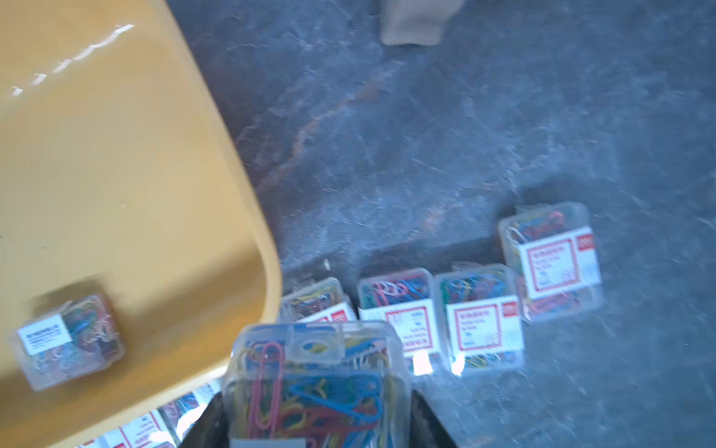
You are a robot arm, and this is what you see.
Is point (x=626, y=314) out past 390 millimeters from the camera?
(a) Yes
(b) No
b
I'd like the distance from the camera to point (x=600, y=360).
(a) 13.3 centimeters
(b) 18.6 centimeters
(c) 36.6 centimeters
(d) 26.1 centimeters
d
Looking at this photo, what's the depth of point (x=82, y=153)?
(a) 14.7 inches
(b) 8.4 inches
b
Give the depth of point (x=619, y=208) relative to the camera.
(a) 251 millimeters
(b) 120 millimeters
a
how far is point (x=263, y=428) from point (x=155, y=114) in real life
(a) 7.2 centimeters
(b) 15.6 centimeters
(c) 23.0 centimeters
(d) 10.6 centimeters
c
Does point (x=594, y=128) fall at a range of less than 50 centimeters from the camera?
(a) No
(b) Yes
b
